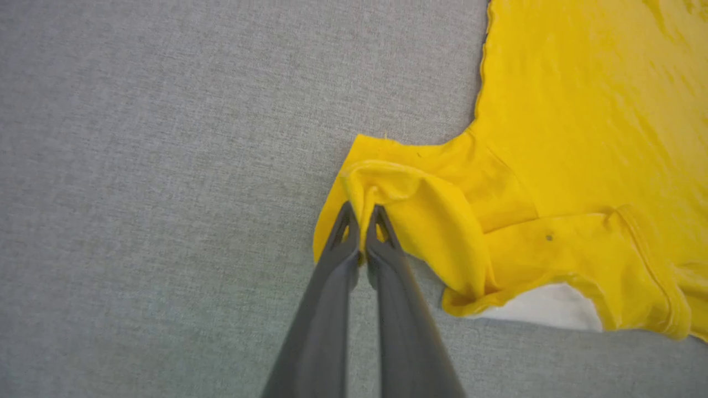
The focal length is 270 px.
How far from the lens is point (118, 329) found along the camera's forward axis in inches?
4.36

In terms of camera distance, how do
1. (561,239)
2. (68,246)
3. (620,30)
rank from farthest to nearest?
(620,30) → (561,239) → (68,246)

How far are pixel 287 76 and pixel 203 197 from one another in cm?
7.8

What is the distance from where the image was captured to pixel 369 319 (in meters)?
0.131

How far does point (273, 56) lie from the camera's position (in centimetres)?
15.0

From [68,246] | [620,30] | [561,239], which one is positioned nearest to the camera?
[68,246]

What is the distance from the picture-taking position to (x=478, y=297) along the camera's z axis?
12.2cm

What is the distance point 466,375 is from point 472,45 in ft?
0.641

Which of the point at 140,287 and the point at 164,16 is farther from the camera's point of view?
the point at 164,16

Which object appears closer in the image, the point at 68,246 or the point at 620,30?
the point at 68,246

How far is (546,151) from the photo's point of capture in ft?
0.535

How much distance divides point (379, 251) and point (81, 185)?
0.457 feet

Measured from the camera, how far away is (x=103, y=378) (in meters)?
0.106

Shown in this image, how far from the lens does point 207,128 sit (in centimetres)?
13.4

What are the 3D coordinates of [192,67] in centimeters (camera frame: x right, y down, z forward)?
(-8.4, -6.4, 14.1)

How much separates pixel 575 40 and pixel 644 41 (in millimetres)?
76

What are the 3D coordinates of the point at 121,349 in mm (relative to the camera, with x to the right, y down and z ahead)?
(-98, 69, 110)

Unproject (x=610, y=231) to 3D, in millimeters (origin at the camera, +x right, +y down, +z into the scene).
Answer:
(144, 24, 145)

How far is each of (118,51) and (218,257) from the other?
122mm

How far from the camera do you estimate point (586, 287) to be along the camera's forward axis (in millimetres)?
127

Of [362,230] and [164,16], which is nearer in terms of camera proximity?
[362,230]

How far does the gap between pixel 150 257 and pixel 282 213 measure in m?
0.061

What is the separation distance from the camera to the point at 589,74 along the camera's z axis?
0.187 meters
